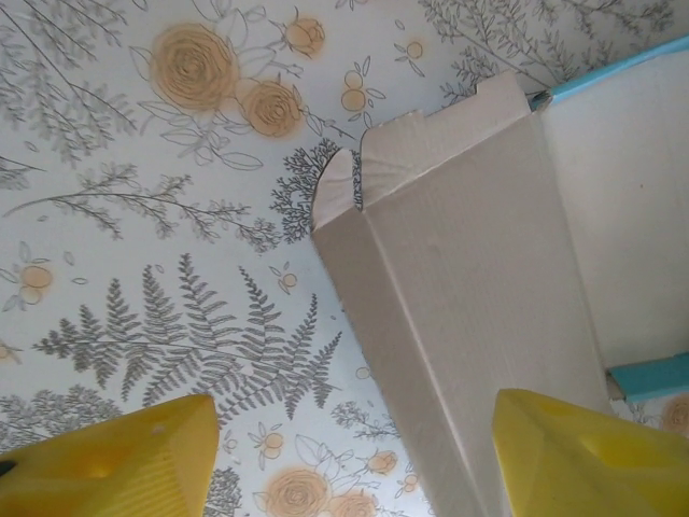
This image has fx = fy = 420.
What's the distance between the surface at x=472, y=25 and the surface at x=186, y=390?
26 centimeters

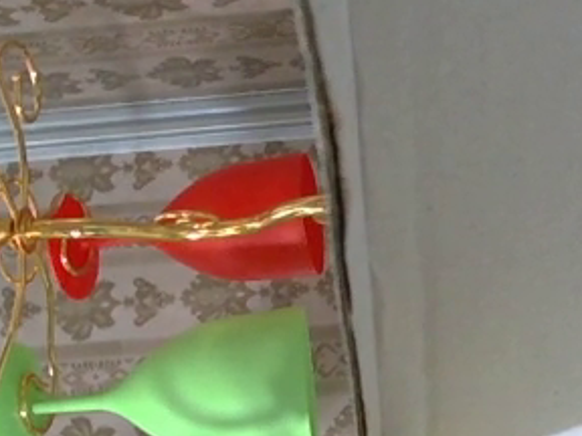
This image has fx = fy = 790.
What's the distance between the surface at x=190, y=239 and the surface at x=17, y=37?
32 centimeters

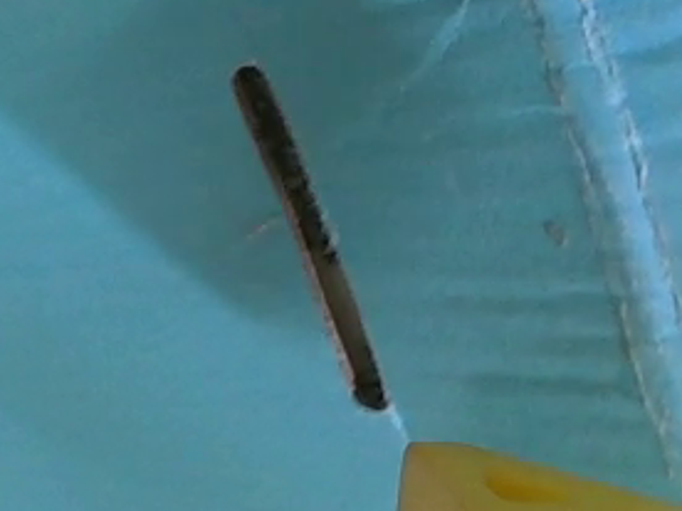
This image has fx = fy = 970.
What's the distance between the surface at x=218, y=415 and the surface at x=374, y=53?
6 centimeters

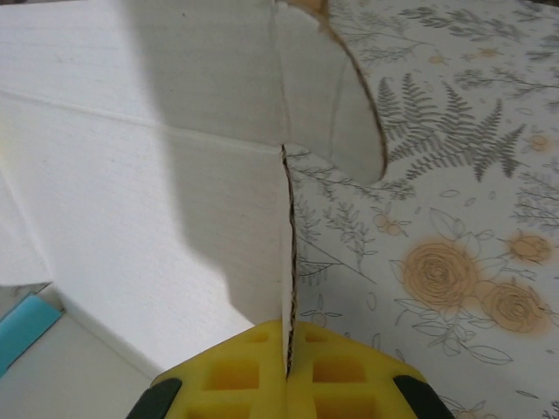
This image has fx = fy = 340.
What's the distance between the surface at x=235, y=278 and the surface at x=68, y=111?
8 centimeters

